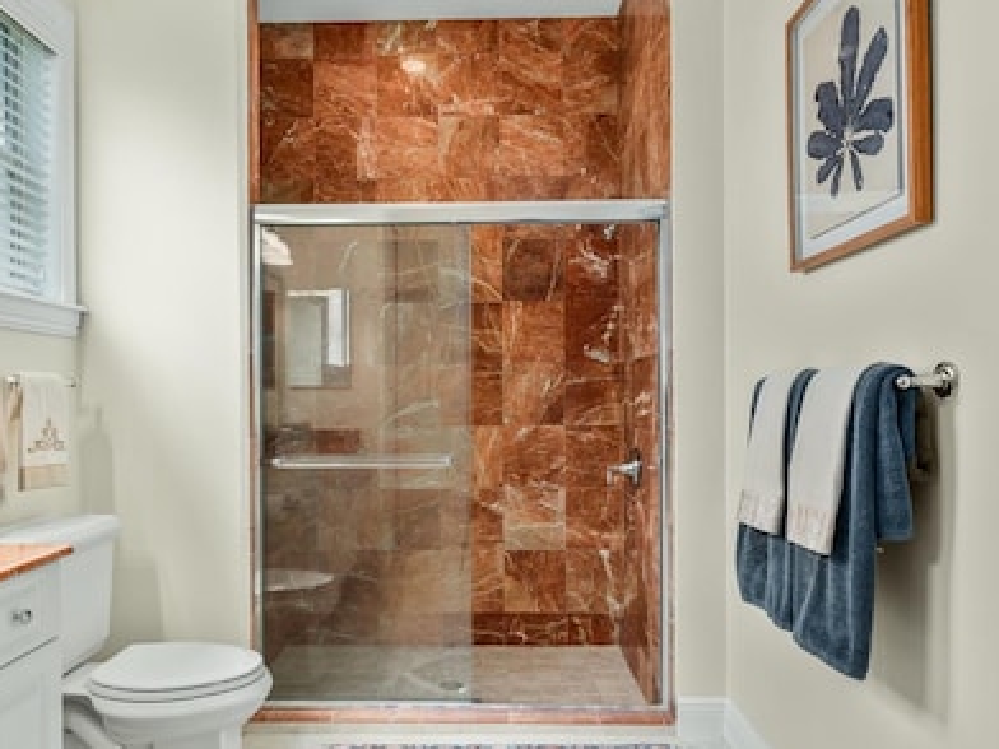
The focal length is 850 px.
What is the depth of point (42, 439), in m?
2.279
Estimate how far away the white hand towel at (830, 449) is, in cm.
158.7
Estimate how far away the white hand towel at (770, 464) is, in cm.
183.9
